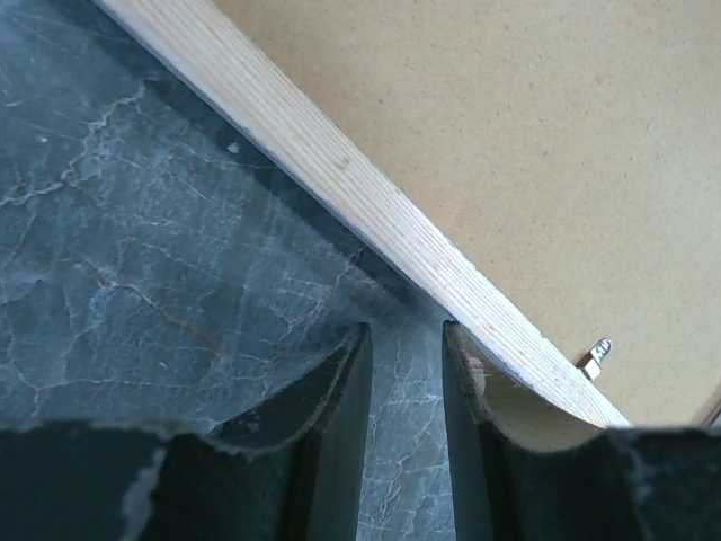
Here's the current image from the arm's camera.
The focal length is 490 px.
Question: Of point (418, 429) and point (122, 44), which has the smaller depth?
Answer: point (122, 44)

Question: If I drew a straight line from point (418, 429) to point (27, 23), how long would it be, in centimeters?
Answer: 15.3

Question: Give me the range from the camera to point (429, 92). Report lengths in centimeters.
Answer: 12.8

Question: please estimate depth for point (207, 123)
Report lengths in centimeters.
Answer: 12.5

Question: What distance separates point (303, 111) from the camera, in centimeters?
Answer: 11.5

